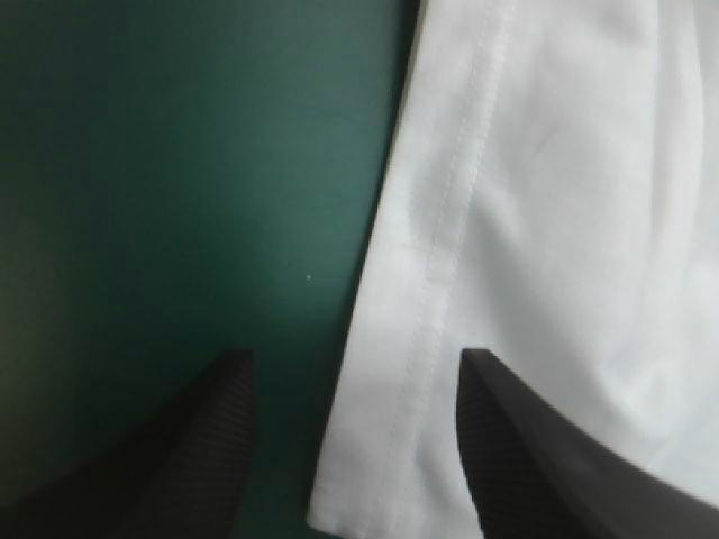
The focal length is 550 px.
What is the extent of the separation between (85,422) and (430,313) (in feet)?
0.290

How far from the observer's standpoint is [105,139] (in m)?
0.133

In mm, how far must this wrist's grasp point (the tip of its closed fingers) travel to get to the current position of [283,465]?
38

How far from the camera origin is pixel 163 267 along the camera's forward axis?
136 millimetres

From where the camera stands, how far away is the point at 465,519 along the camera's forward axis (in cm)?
15.0

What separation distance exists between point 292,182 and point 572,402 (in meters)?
0.099

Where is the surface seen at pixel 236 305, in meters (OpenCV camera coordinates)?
(-0.030, 0.016, 0.139)

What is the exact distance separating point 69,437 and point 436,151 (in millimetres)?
115

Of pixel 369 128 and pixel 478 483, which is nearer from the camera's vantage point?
pixel 478 483

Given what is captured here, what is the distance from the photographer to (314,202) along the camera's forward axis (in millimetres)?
143

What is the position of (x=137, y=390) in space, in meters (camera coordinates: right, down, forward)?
(-0.052, 0.035, 0.134)

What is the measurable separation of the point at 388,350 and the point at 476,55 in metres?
0.085

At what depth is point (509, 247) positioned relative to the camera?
0.500 feet

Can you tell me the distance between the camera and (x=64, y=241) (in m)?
0.131

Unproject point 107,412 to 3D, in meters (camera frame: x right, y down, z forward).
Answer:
(-0.058, 0.040, 0.132)

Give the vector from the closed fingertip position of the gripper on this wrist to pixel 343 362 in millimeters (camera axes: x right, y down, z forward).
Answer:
(-5, 0, 24)

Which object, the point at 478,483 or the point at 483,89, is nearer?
the point at 478,483

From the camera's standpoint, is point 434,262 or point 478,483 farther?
point 434,262

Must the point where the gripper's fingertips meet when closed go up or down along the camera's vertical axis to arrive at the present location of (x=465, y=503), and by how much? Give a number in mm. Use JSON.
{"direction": "down", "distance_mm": 39}

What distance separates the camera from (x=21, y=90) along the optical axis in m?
0.129

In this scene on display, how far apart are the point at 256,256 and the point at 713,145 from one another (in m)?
0.141

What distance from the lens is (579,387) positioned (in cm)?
15.8

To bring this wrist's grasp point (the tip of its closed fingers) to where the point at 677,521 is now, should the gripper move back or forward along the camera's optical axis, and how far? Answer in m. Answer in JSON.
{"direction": "back", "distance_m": 0.060}

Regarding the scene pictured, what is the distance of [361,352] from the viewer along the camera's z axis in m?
0.146

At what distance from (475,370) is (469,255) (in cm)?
5.3
